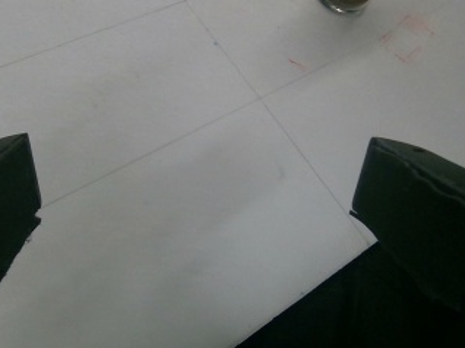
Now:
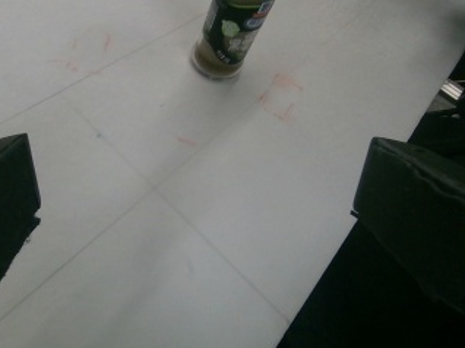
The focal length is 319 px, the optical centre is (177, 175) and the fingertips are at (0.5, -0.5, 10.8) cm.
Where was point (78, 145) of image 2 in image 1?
[195, 48]
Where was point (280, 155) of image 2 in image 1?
[392, 94]
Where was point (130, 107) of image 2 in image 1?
[248, 24]
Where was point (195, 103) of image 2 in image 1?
[312, 30]
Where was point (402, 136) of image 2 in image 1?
out of view
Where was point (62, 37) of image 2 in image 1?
out of view
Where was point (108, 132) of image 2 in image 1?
[225, 42]
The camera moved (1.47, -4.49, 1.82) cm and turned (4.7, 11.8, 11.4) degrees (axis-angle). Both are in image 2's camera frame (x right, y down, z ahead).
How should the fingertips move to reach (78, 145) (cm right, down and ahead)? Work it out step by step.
Same point in image 1: (195, 48)
Lens distortion: small
Corrected for the turn = (195, 48) rotated by (-4.7, -11.8, -11.4) degrees = (107, 81)
Parallax in y = 81 − 145 = -64 px
Pixels from centre = 81 − 175 = -94 px
Depth = (focal length × move down − pixels from centre × move ahead) ÷ parallax = (319 × (-4.49) − (-94) × 1.82) ÷ (-64) = (-1432.31 − (-171.08)) ÷ (-64) = -1261.23 ÷ (-64) = 19.7 cm
Right of the camera = (x − centre x) × depth ÷ focal length = (78 − 177) × 19.7 ÷ 319 = -6.1 cm
Down from the camera = (y − centre y) × depth ÷ focal length = (145 − 175) × 19.7 ÷ 319 = -1.9 cm
Offset = (right, down, depth) − fingertips = (-6.1, -1.9, 19.7) − (0.5, -0.5, 10.8) = (-6.6, -1.4, 8.9) cm
Between the fingers? no
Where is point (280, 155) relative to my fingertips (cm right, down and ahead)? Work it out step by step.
Same point in image 1: (392, 94)
Lens distortion: small
Corrected for the turn = (392, 94) rotated by (-4.7, -11.8, -11.4) degrees = (290, 98)
Parallax in y = 98 − 155 = -57 px
Pixels from centre = 98 − 175 = -77 px
Depth = (focal length × move down − pixels from centre × move ahead) ÷ parallax = (319 × (-4.49) − (-77) × 1.82) ÷ (-57) = (-1432.31 − (-140.14)) ÷ (-57) = -1292.17 ÷ (-57) = 22.7 cm
Right of the camera = (x − centre x) × depth ÷ focal length = (280 − 177) × 22.7 ÷ 319 = 7.3 cm
Down from the camera = (y − centre y) × depth ÷ focal length = (155 − 175) × 22.7 ÷ 319 = -1.4 cm
Offset = (right, down, depth) − fingertips = (7.3, -1.4, 22.7) − (0.5, -0.5, 10.8) = (6.8, -0.9, 11.9) cm
Between the fingers? no
